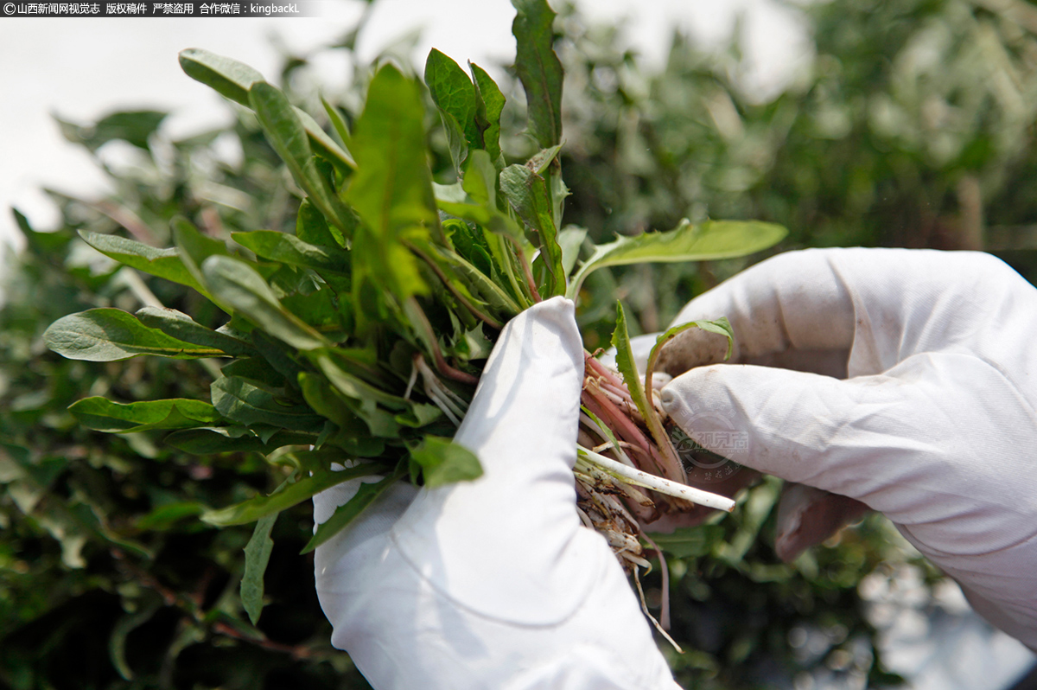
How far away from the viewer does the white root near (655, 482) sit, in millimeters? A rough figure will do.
192 mm
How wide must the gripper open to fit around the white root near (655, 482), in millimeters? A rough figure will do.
4 mm
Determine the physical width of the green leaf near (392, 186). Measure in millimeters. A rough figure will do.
15 mm
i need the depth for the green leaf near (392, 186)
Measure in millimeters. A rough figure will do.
134 mm
